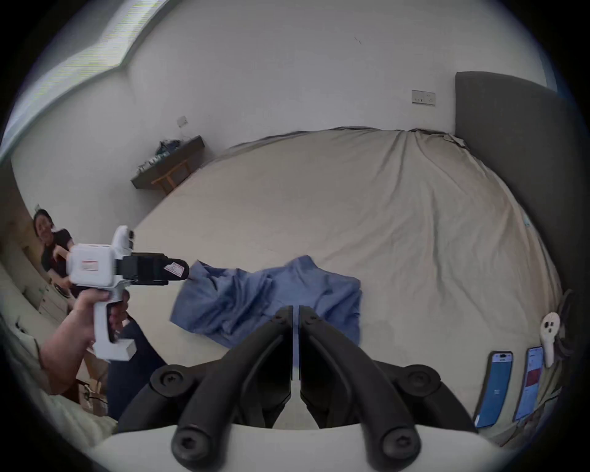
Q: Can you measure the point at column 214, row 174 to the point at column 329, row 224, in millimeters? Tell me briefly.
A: approx 919 millimeters
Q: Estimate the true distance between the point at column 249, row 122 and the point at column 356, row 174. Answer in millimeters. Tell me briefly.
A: Straight line: 1180 millimeters.
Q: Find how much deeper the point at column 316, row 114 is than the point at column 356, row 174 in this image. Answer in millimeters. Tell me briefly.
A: 490 millimeters behind.
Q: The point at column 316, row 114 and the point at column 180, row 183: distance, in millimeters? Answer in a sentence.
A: They're about 1468 millimeters apart.
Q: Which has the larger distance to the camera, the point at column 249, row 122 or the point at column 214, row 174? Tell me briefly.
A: Looks like the point at column 249, row 122.
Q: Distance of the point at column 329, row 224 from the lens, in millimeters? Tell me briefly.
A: Looks like 445 millimeters.
